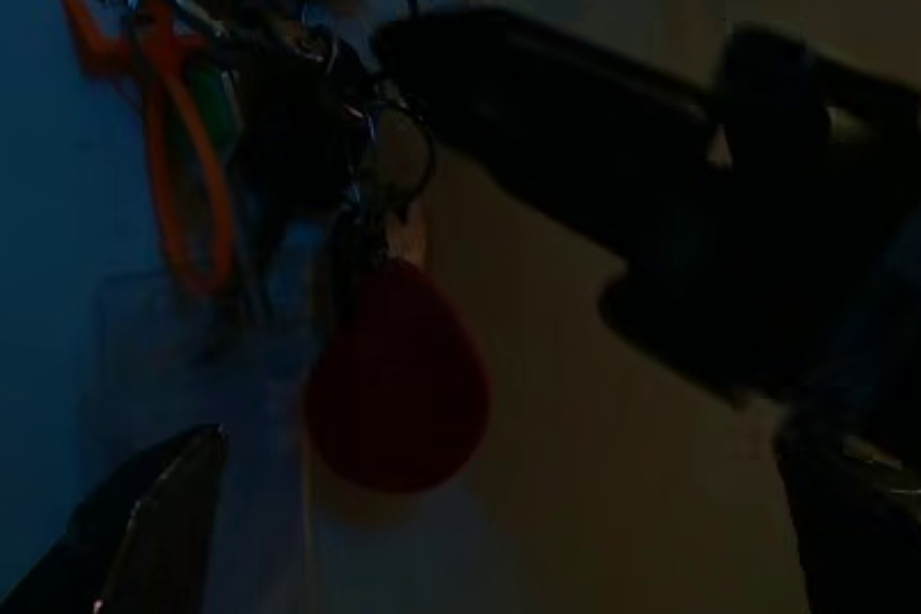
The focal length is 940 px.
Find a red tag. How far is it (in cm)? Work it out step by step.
Position in the image: (395, 383)
Endpoints: (349, 483), (454, 308)
Apparent span = √((454 - 349)² + (483 - 308)²) = 204 px
Actual span ≈ 4.2 cm
Distance from the camera = focal length · actual span / apparent span = 940 · 4.2 / 204 = 19.4 cm
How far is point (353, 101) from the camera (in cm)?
16.8
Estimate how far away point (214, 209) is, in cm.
16.3
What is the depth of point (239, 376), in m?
0.174
